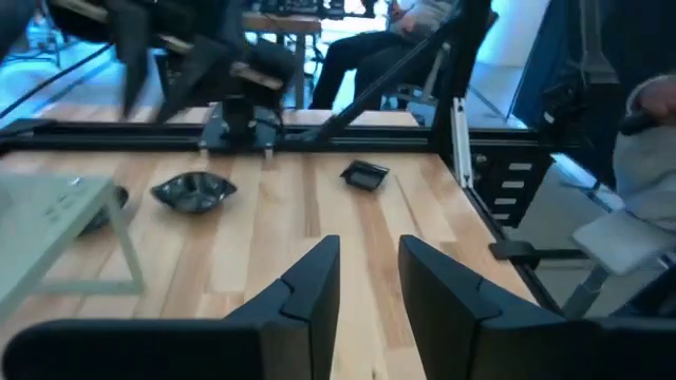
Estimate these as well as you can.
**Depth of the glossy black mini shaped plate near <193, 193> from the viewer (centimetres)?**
46.0 centimetres.

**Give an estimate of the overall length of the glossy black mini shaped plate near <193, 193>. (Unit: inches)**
4.2 inches.

